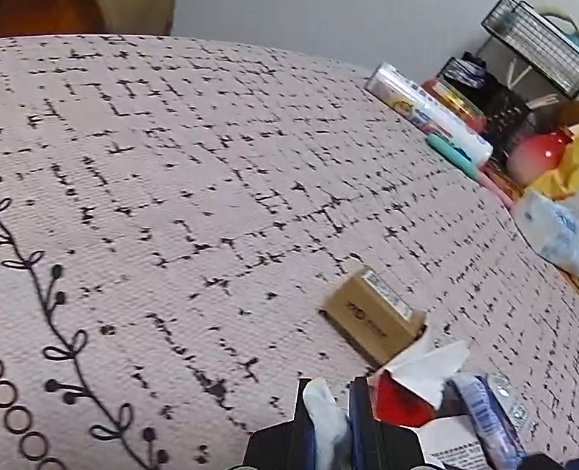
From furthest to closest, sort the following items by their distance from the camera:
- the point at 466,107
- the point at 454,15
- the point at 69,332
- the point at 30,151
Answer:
the point at 454,15 > the point at 466,107 > the point at 30,151 > the point at 69,332

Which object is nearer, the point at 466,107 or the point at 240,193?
the point at 240,193

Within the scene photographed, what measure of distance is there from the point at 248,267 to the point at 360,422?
0.152 m

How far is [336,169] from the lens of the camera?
381 mm

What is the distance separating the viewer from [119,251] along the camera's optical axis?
0.201 m

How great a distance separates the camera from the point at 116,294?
18.6 centimetres

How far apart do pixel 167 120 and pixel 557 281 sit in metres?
0.516

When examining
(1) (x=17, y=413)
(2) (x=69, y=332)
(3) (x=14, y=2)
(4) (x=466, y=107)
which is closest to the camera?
(1) (x=17, y=413)

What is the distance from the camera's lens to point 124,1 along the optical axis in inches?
19.01

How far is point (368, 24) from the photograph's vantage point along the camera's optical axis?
1.143 m

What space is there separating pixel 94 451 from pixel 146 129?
20.5 centimetres

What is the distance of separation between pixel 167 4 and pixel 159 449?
593 mm

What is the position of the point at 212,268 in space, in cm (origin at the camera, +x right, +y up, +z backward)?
(-3.9, -1.6, -22.6)

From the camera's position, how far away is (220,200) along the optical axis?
0.875ft

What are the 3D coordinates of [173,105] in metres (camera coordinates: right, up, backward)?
(-0.087, 0.097, -0.319)

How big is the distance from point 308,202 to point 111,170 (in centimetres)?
13.7

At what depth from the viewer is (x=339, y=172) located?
380 mm

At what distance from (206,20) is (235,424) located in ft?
5.197

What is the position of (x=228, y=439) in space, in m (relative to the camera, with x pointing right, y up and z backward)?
(-0.025, -0.080, -0.164)

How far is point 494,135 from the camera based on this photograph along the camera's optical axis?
2.749 ft

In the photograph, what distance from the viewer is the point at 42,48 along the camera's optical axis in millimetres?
287

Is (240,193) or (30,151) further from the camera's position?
(240,193)

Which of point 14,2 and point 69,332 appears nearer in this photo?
point 69,332
